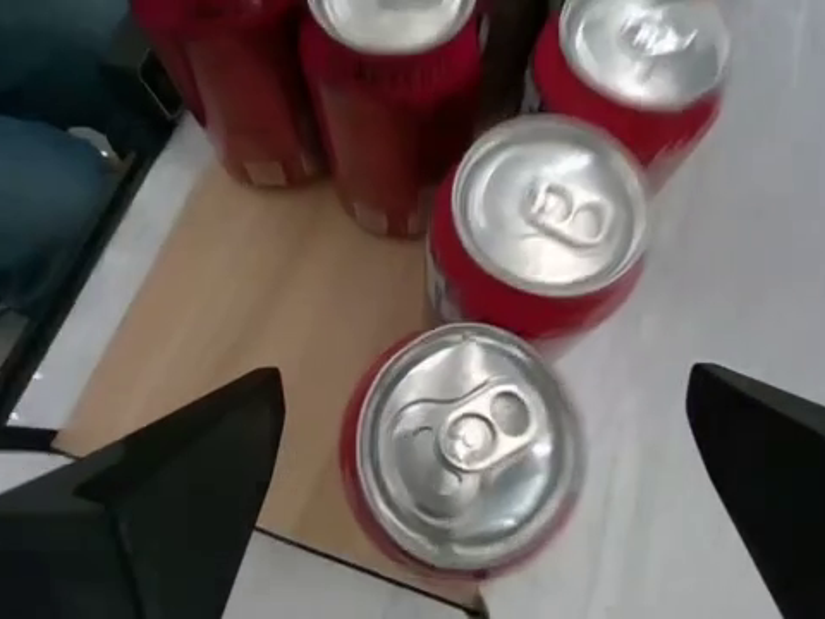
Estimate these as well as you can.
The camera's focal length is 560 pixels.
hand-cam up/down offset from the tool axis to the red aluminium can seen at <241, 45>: 7.3 cm up
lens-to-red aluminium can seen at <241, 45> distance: 19.1 cm
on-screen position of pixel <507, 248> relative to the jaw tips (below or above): above
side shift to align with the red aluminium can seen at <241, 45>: 7.6 cm to the left
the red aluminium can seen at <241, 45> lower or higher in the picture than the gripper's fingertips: higher
